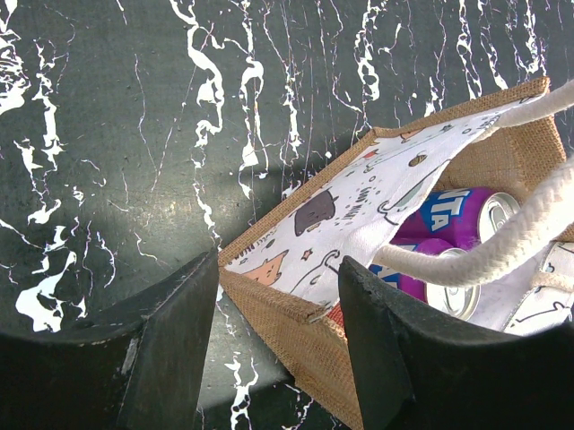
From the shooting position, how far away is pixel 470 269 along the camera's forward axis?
0.122m

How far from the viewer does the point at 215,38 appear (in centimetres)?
29.1

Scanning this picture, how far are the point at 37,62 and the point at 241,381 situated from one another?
0.283 metres

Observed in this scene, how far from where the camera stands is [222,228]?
0.289 m

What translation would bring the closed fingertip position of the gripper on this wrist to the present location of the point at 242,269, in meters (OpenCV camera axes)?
(-0.027, 0.020, 0.115)

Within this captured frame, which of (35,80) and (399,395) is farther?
(35,80)

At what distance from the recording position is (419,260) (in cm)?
14.6

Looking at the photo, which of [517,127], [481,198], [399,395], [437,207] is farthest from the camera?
[437,207]

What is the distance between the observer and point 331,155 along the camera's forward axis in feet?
1.103

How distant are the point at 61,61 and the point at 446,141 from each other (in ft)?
0.863

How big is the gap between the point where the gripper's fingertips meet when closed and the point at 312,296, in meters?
0.028

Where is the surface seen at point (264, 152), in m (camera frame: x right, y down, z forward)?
(-0.014, -0.056, 0.307)

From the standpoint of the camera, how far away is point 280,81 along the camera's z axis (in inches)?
12.42

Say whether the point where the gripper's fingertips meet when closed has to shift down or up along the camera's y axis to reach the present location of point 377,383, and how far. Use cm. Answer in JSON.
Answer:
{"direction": "down", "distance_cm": 2.5}

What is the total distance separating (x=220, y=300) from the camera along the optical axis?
287 millimetres

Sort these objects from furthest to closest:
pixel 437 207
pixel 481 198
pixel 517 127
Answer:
pixel 437 207
pixel 481 198
pixel 517 127

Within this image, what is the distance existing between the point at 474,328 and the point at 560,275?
230 mm

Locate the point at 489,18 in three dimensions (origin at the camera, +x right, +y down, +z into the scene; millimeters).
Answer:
(267, -255, 445)

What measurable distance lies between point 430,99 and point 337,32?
0.134m

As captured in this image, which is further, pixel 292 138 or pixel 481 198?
pixel 292 138

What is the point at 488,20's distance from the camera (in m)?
0.444

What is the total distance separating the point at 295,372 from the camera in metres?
0.300

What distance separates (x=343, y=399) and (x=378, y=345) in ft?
0.558

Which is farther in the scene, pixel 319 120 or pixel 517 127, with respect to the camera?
pixel 319 120

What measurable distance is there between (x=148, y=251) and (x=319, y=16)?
0.268 m

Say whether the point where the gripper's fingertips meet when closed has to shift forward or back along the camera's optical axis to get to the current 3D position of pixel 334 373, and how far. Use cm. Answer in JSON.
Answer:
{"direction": "forward", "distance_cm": 6.2}

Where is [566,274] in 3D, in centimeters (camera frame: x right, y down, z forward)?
(20.2, 4.0, 24.5)
